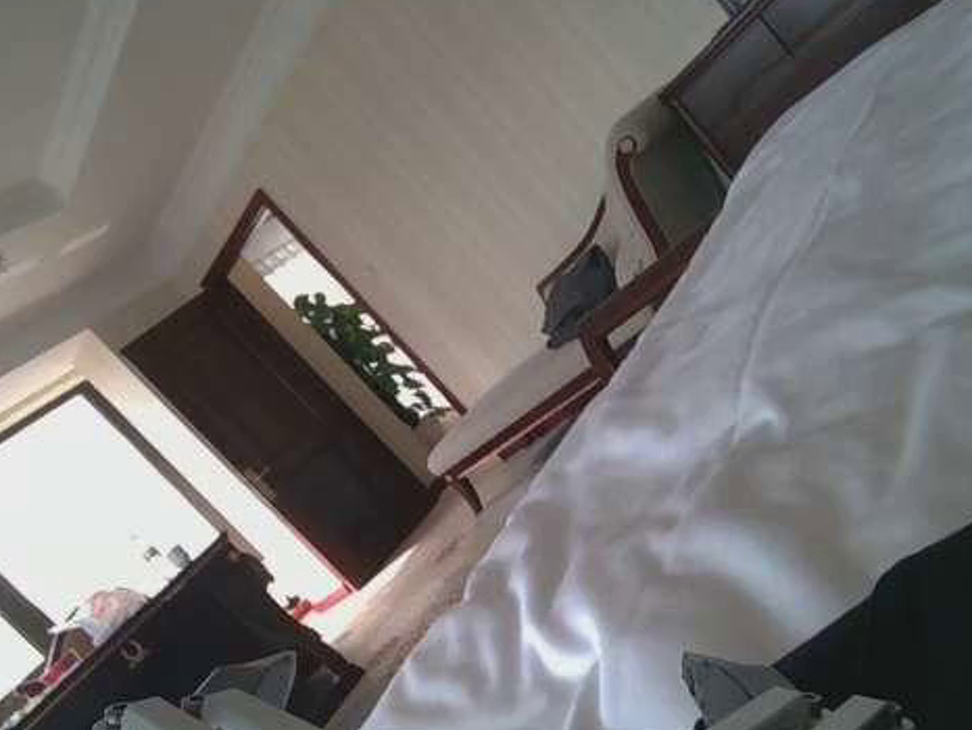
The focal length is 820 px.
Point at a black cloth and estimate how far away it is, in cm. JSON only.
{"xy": [582, 286], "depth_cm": 331.5}
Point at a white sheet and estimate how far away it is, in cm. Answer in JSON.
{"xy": [885, 349], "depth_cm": 39.7}
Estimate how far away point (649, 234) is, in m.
2.85
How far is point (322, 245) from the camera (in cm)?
448.6
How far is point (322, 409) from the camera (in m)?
5.17
